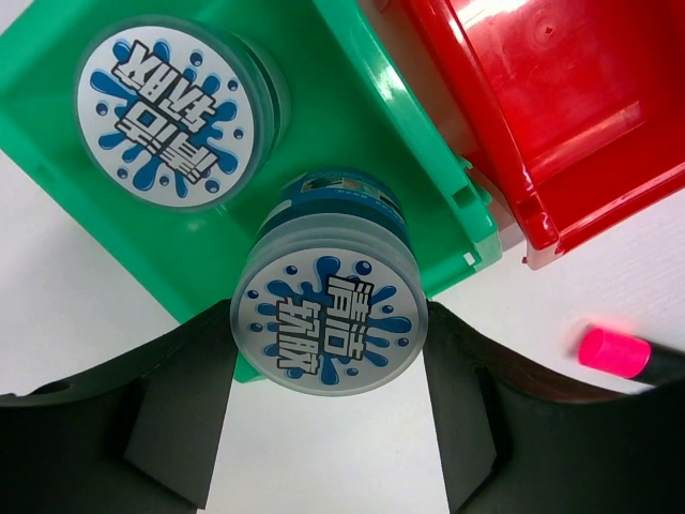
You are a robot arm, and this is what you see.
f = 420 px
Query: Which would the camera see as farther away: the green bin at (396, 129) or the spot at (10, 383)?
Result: The spot at (10, 383).
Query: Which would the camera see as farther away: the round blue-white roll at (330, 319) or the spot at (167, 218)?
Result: The spot at (167, 218).
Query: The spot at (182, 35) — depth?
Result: ~12.7 centimeters.
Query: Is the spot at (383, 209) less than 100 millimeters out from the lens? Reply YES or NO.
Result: NO.
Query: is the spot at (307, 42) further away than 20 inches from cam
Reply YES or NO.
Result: NO.
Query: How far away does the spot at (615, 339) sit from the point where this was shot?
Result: ~24.6 centimeters.
